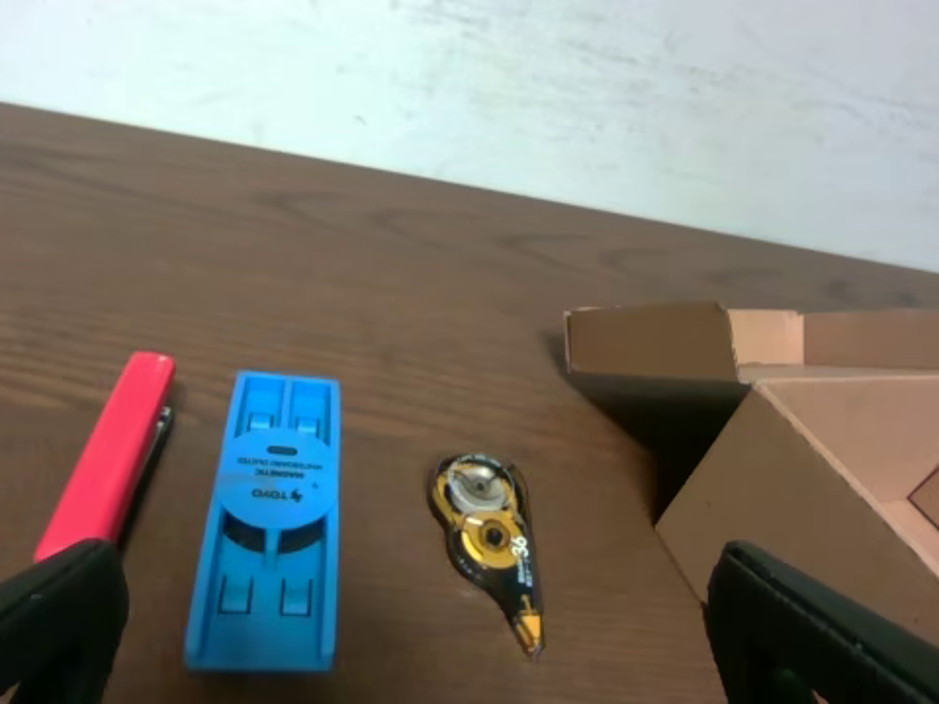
side offset from the gripper to the box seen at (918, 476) ... 29 centimetres to the right
remaining stroke from the fingertips to the box ... 22 centimetres
